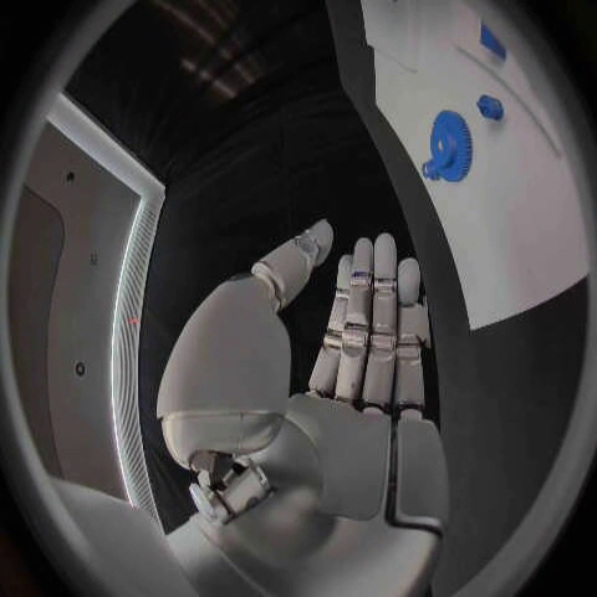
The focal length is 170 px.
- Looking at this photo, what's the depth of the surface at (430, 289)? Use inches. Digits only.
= 10
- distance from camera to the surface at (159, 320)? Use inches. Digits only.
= 38
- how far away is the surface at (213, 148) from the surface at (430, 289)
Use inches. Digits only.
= 59
